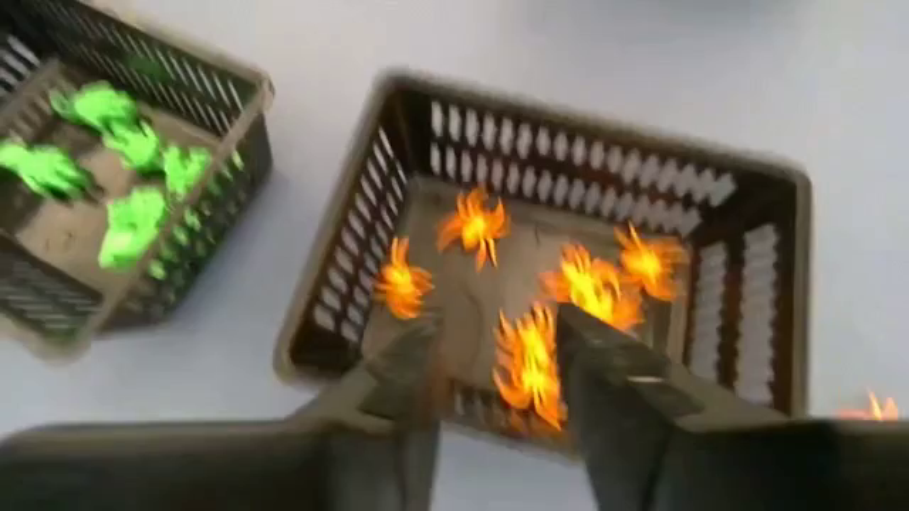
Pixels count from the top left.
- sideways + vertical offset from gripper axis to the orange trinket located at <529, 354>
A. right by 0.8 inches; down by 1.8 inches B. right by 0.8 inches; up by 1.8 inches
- A
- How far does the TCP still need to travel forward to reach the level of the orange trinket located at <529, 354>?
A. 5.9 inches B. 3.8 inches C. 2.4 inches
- C
